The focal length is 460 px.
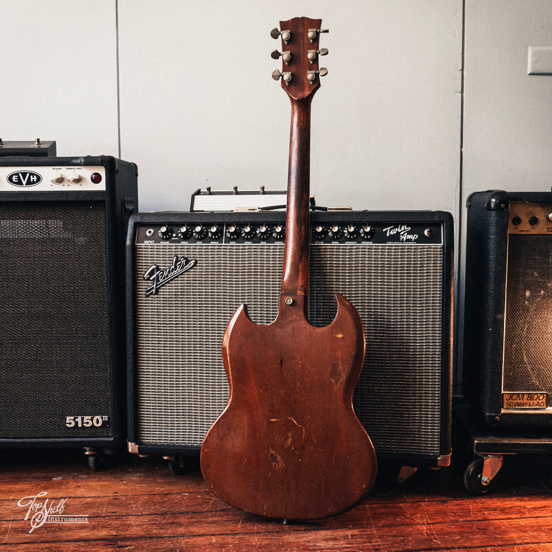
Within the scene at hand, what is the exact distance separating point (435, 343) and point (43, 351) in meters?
1.00

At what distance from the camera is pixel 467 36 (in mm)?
1528

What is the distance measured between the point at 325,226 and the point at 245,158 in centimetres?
59

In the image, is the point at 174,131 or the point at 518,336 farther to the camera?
the point at 174,131

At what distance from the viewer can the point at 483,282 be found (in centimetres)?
114

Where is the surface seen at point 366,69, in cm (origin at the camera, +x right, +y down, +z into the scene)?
(31, -70, 155)

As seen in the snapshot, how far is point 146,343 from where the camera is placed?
117 centimetres

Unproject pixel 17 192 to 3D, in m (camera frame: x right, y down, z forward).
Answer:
(-0.65, -0.21, 1.16)

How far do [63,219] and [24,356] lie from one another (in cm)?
37

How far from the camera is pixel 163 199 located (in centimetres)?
160

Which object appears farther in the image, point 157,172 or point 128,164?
point 157,172

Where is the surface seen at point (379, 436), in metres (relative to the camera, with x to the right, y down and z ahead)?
(0.25, 0.39, 1.12)

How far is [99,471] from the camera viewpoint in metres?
1.26

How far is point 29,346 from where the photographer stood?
47.2 inches

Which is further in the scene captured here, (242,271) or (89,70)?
(89,70)

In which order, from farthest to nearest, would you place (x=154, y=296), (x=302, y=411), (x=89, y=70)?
(x=89, y=70) → (x=154, y=296) → (x=302, y=411)

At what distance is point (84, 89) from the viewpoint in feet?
5.13

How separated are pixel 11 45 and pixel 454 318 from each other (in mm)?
1786

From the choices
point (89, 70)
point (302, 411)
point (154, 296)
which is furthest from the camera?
point (89, 70)

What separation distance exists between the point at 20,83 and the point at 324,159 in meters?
1.07

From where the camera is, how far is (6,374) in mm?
1204

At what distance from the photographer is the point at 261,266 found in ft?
3.70

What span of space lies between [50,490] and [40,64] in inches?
53.0
